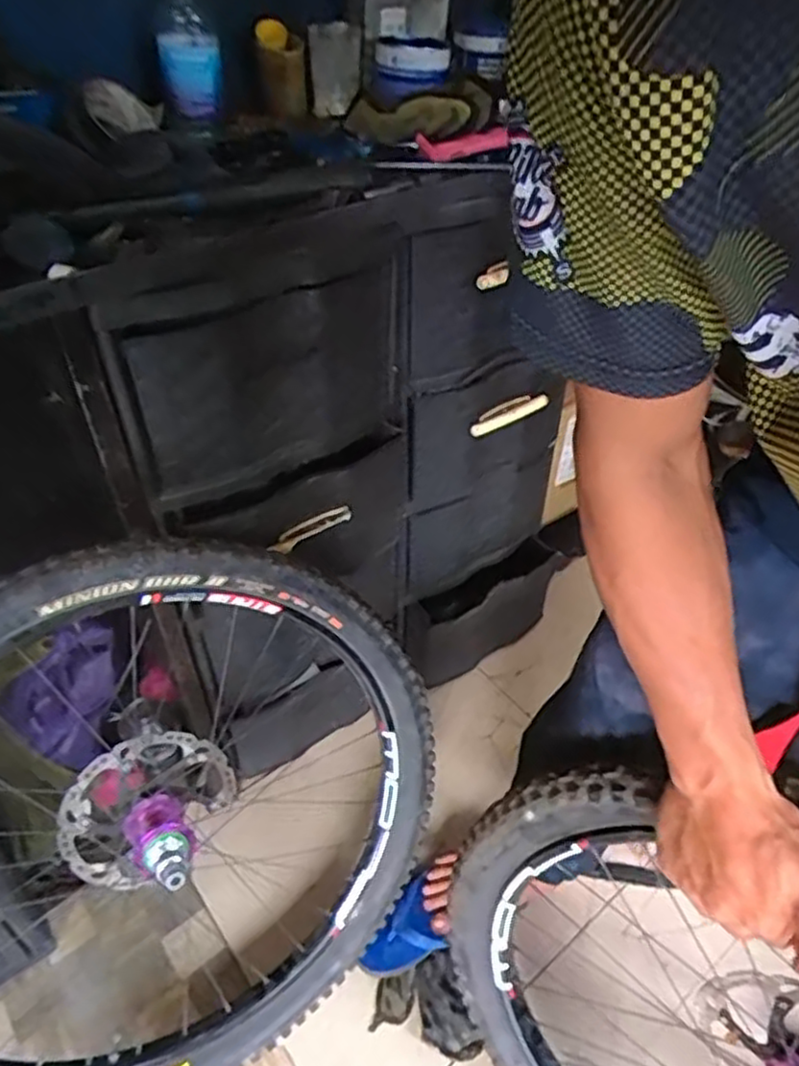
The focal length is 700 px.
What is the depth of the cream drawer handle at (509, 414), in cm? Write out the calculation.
Opposite edges: (469, 432), (548, 397)
Real span ~ 12.5 cm
Span in pixels = sqrt((548 - 469)**2 + (432 - 397)**2) = 86 px
Distance from the camera = focal length * real span / span in pixels = 700 * 12.5 / 86 = 101.7 cm
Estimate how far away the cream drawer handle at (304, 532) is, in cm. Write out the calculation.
Opposite edges: (268, 550), (350, 508)
Real span ~ 11.1 cm
Span in pixels = sqrt((350 - 268)**2 + (550 - 508)**2) = 92 px
Distance from the camera = focal length * real span / span in pixels = 700 * 11.1 / 92 = 84.5 cm
